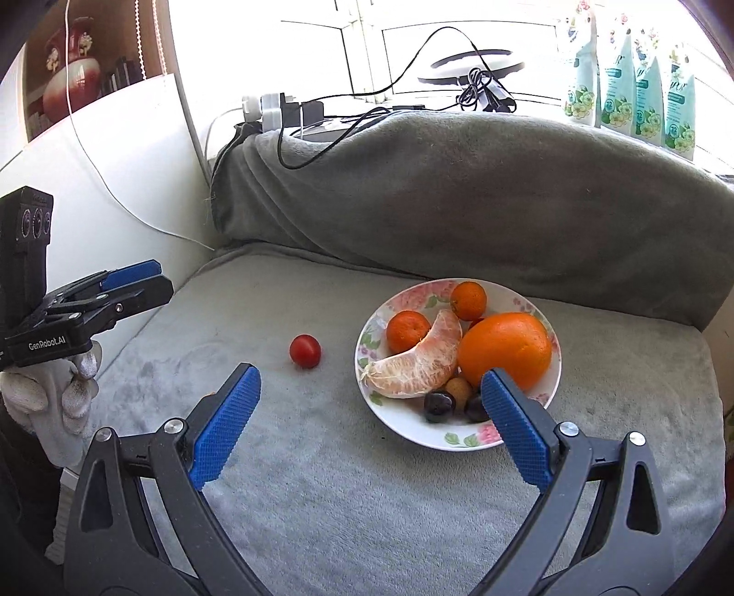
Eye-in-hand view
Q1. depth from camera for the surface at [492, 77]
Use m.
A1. Its depth is about 0.249 meters.

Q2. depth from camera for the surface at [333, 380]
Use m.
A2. Its depth is about 0.254 meters.

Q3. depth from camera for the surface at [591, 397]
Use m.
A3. Its depth is about 0.180 meters.

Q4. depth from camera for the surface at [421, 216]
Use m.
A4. Its depth is about 0.281 meters.

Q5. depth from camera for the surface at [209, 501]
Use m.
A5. Its depth is about 0.158 meters.

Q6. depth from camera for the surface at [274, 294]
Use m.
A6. Its depth is about 0.372 meters.

